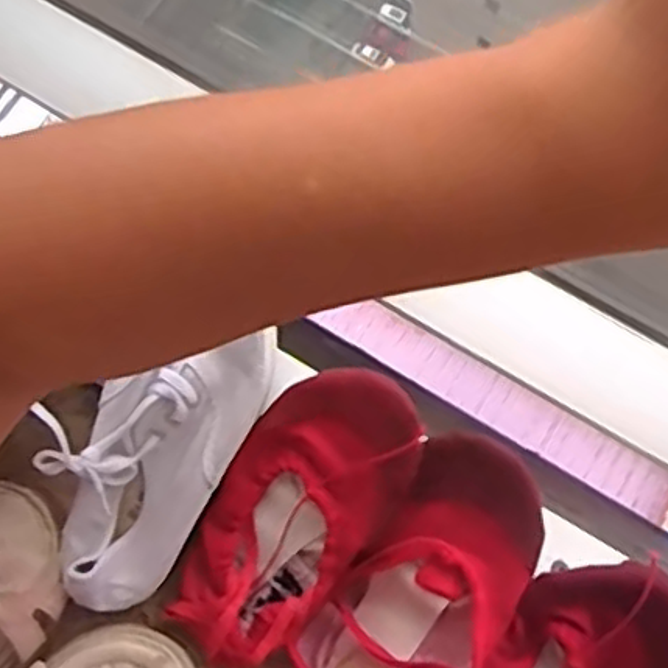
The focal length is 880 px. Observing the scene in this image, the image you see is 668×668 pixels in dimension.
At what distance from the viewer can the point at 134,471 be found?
17.78 inches

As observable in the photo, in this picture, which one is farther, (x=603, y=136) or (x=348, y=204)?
(x=348, y=204)

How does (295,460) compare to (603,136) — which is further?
(295,460)

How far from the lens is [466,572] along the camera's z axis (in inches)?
16.37

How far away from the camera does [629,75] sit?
178 millimetres

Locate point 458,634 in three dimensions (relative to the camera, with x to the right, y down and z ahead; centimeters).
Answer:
(6.1, 14.8, 42.5)

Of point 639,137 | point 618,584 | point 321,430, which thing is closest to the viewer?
point 639,137

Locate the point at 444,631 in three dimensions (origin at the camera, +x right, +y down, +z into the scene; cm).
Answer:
(5.5, 14.7, 42.9)

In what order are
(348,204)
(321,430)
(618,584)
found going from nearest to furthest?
(348,204), (618,584), (321,430)

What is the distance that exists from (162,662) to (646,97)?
0.374 meters

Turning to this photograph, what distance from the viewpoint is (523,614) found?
40.7 centimetres

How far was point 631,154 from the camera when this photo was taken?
0.182 metres

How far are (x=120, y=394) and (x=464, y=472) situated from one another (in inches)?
6.88

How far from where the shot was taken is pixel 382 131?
20.8 centimetres

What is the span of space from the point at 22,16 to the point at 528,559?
20.86 inches

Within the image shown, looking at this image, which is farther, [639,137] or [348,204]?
[348,204]

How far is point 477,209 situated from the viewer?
201 mm

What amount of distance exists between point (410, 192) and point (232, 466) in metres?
0.271

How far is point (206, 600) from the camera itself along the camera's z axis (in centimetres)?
44.8

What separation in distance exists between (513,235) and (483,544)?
24.4 cm

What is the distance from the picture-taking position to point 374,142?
0.685ft

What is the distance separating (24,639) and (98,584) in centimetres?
4.2

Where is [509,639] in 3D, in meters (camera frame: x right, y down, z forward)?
(0.084, 0.145, 0.411)
